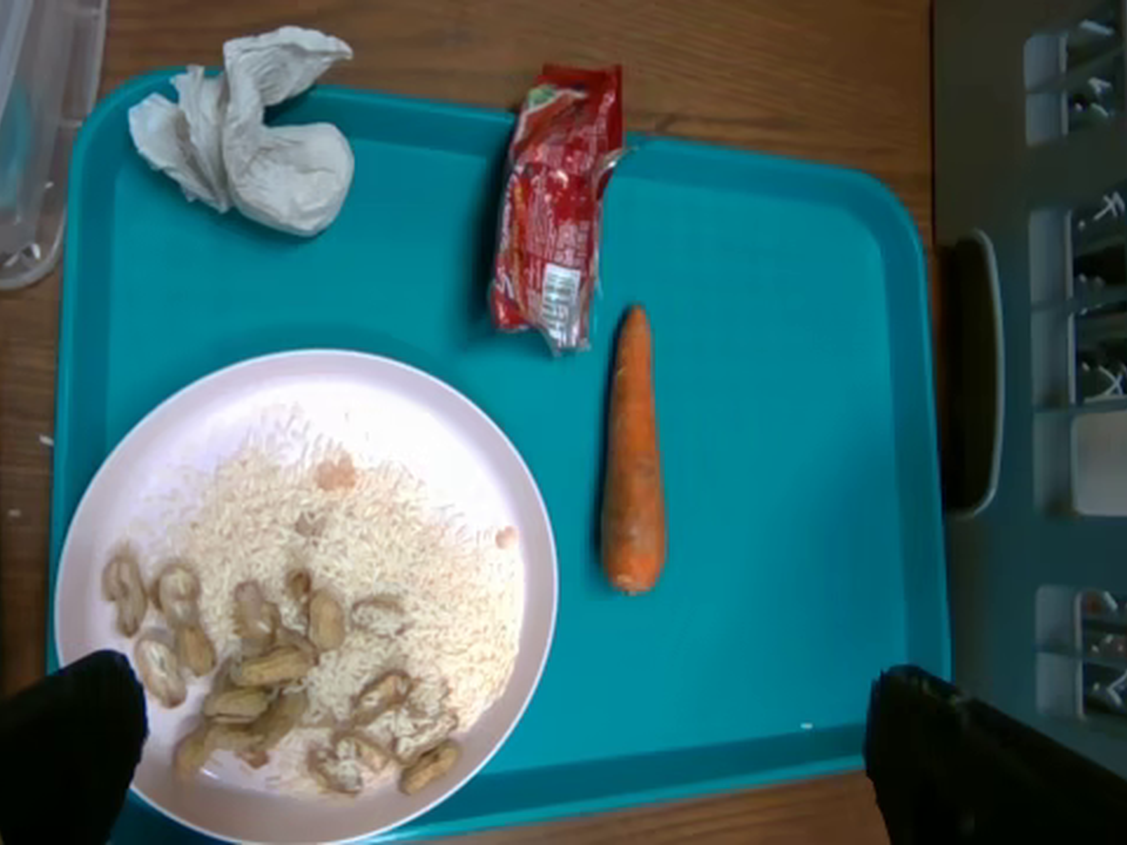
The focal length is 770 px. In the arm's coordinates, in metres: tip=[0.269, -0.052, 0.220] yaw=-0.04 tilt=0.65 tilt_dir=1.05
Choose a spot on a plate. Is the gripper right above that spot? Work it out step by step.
Plate: pixel (297, 564)
Going straight down, the gripper lands at: (319, 570)
Offset right in the picture ≈ -0.008 m
Offset up in the picture ≈ 0.002 m
Picture right, in the arm's axes = (cos(yaw), sin(yaw)) = (cos(-0.04), sin(-0.04)) = (0.999, -0.040)
Picture up, in the arm's axes = (-sin(yaw), cos(yaw)) = (0.040, 0.999)
Move = offset right × picture right + offset up × picture up = -0.008 × (0.999, -0.040) + 0.002 × (0.040, 0.999) = (-0.008, 0.002) m
Goal = tip + move = (0.269, -0.052) + (-0.008, 0.002) = (0.261, -0.050) m
Length of the move = √((-0.008)² + 0.002²) = 0.008 m
Lined up (within 0.02 m)? 0.008 < 0.02, so yes
